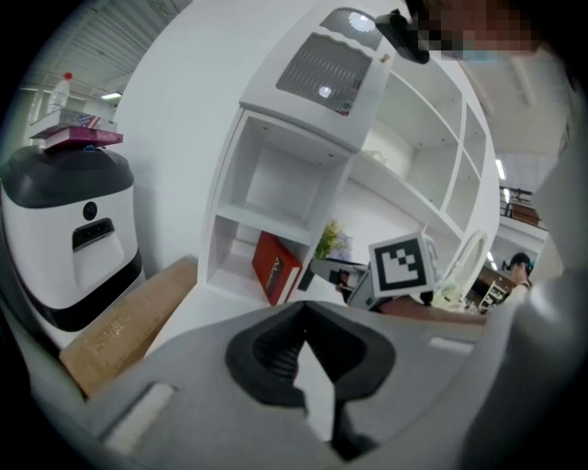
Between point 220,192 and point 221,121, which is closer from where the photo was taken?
point 220,192

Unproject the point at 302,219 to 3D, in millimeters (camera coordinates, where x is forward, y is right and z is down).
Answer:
(581, 19, -57)

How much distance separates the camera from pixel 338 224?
606 millimetres

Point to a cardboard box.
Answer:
(130, 322)

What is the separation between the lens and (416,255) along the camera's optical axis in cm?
11.8

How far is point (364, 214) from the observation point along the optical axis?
1.979ft

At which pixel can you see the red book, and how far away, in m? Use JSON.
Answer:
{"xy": [277, 267], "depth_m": 0.395}

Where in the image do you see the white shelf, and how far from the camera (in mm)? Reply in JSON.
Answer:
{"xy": [277, 166], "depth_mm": 505}

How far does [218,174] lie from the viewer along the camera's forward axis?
0.920 feet

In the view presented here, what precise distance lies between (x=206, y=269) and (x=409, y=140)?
0.98 meters

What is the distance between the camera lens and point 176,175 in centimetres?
46.8

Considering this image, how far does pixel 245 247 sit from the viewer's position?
0.58 m

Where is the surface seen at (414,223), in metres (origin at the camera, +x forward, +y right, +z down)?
(0.650, 0.662, -0.055)

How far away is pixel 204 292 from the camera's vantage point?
351 millimetres

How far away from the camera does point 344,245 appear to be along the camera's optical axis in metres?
0.45

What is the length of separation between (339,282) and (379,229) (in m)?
0.56

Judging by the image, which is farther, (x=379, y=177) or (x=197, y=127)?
(x=197, y=127)

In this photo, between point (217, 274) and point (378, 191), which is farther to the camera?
point (378, 191)

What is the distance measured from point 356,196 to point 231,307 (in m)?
0.63

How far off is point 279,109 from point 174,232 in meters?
0.69
